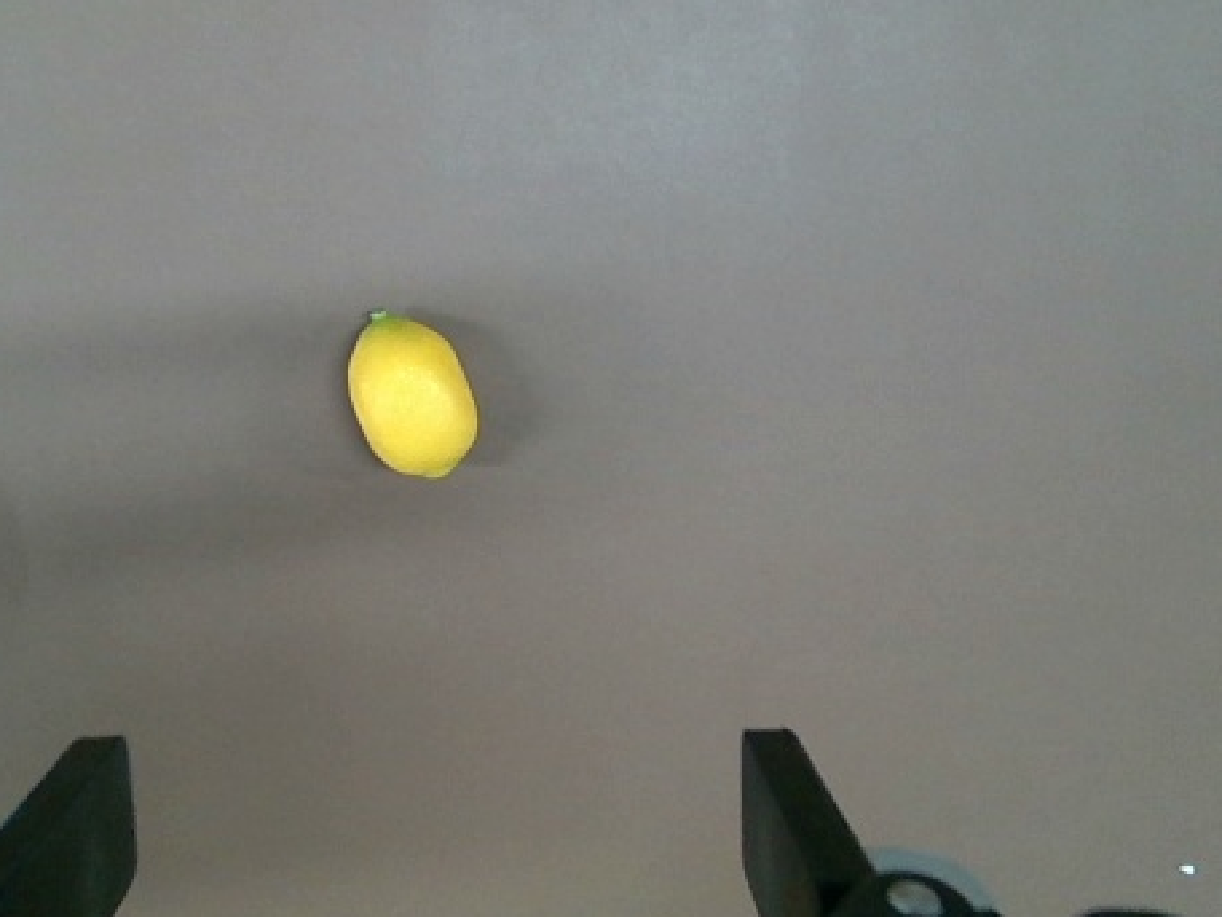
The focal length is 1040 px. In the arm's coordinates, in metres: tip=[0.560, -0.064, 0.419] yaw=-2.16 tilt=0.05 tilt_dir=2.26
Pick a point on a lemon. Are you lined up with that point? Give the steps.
Lemon: pixel (411, 398)
Where the gripper would land: (491, 350)
Gap right in the image ≈ -0.040 m
Gap up in the image ≈ -0.014 m
Image right, in the arm's axes = (cos(yaw), sin(yaw)) = (cos(-2.16), sin(-2.16)) = (-0.556, -0.831)
Image up, in the arm's axes = (-sin(yaw), cos(yaw)) = (0.831, -0.556)
Move = gap right * image right + gap up * image up = -0.040 * (-0.556, -0.831) + (-0.014) * (0.831, -0.556) = (0.011, 0.041) m
New position = tip + move = (0.560, -0.064) + (0.011, 0.041) = (0.571, -0.023) m
Distance to move = sqrt(0.011^2 + 0.041^2) = 0.042 m
Lined up (within 0.02 m)? 0.042 >= 0.02, so no
